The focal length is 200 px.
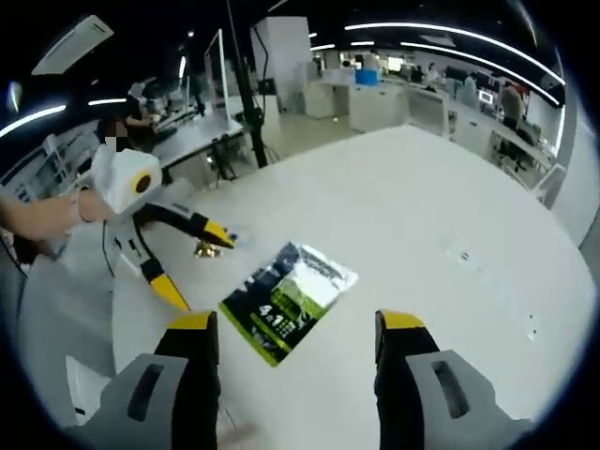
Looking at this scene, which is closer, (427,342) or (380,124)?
(427,342)

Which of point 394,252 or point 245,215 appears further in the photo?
point 245,215

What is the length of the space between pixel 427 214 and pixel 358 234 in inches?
6.06

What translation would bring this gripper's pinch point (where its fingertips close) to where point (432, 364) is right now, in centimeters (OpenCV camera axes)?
(4.1, -0.3, -7.9)

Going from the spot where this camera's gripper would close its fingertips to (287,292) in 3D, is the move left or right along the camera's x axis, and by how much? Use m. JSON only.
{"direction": "left", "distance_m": 0.024}

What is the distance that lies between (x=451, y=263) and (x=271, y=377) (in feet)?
0.984

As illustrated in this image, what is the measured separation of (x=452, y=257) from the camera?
0.247 metres

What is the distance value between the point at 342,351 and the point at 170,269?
310 millimetres

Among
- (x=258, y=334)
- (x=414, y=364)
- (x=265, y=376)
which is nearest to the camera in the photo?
(x=414, y=364)

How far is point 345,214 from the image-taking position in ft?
1.141

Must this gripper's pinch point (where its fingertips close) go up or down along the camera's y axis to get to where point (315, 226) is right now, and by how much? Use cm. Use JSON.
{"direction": "up", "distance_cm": 5.5}

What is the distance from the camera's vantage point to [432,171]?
1.408 ft

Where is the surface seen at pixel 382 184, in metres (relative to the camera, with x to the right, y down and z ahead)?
(0.190, -0.093, 0.403)

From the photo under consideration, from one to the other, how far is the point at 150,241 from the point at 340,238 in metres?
0.407

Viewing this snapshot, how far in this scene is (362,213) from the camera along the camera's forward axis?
34.5cm

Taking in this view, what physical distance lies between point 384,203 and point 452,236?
0.485 ft

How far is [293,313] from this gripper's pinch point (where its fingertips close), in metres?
0.115

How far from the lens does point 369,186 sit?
0.402 m

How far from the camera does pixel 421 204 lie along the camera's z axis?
34.1cm

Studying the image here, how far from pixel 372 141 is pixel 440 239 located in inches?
17.09

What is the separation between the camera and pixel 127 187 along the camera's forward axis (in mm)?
145

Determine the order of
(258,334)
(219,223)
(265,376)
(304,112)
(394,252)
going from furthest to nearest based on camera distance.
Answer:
1. (304,112)
2. (219,223)
3. (394,252)
4. (258,334)
5. (265,376)

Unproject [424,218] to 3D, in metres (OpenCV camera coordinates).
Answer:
(0.236, -0.014, 0.314)

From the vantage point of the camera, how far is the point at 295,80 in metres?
3.339

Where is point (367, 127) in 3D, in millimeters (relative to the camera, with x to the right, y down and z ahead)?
(946, -1308, 2296)

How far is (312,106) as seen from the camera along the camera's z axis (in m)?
3.063

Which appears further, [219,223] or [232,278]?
[219,223]
